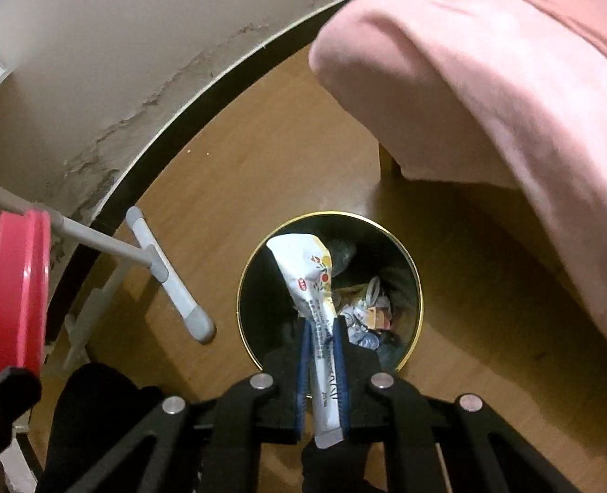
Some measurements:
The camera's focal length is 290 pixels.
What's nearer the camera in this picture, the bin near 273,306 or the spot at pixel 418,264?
The bin near 273,306.

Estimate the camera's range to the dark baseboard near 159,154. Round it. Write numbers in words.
Seventy-nine centimetres.

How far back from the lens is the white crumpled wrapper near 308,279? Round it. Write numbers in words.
Twelve centimetres.

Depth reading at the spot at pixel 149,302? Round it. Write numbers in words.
Seventy-one centimetres.

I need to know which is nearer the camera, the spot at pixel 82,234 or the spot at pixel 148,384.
The spot at pixel 82,234.

